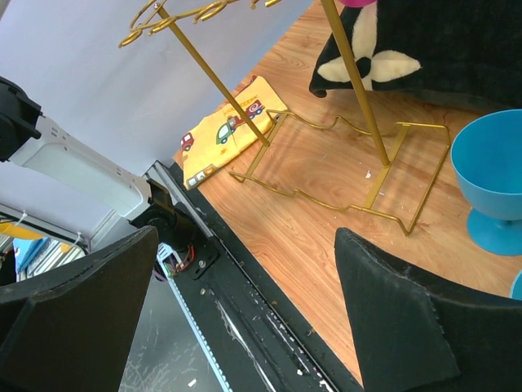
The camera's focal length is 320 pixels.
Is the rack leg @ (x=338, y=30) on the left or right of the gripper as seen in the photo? right
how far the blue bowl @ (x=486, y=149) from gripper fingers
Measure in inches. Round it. roughly 11 inches
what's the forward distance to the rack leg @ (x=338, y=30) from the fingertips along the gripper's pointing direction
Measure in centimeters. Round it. roughly 22 centimeters
